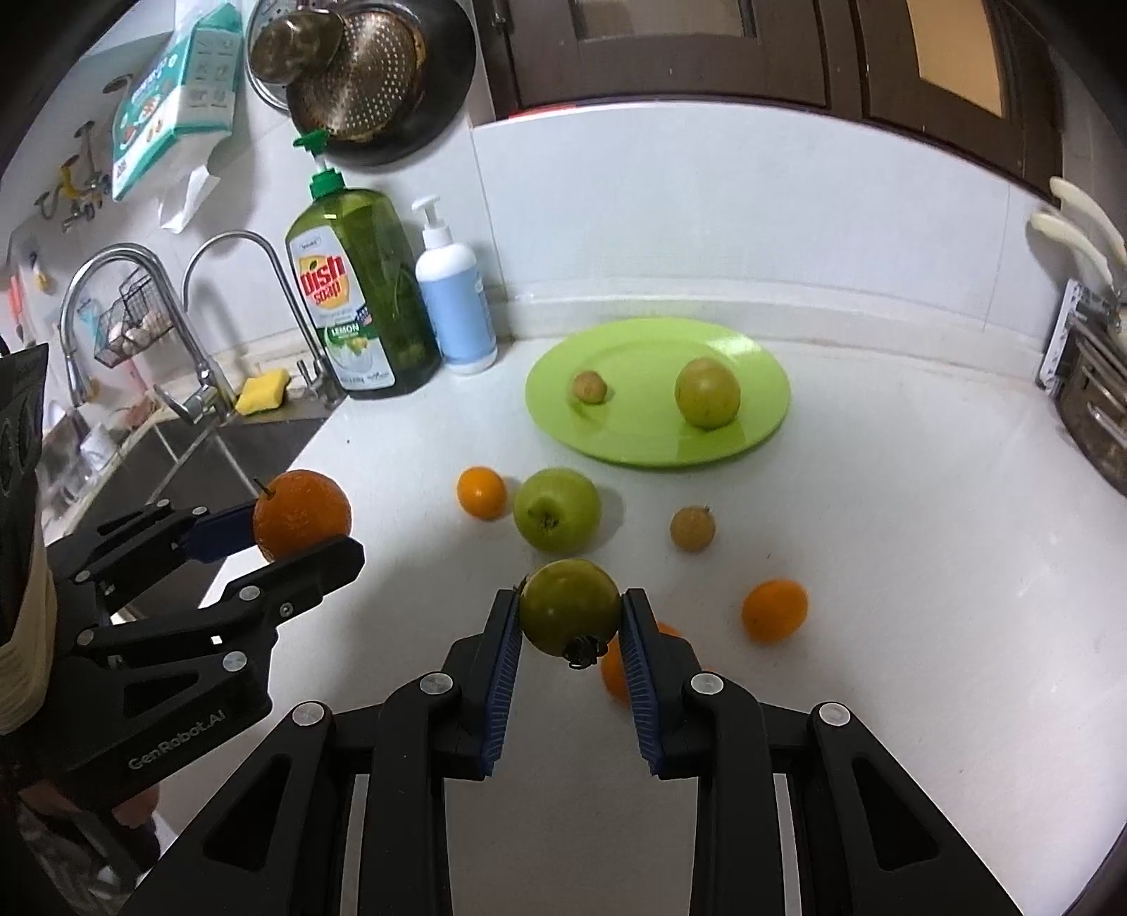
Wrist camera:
(1) Identify the one closer to the camera: the larger yellow-green round fruit at (706, 392) or the dish soap bottle at (360, 289).
Solution: larger yellow-green round fruit
(2) For a 70 millimeters opening, is the dull green fruit at (571, 607) narrow enough? Return a boolean.
Solution: true
(3) With the gripper opened to 30 millimeters, will the green apple at (557, 509) fit between the fingers? Return a boolean.
Solution: false
(4) Please report the distance between the lens and the green plate at (634, 437). [millimeters] Digits only.
Solution: 316
(5) How far is the small orange at (481, 492) from where the picture was taken, in millimeters? Digits only.
Solution: 274
(6) I'm trying to tell which is farther from the camera, the small brownish fruit at (589, 386) or the green apple at (557, 509).
Solution: small brownish fruit
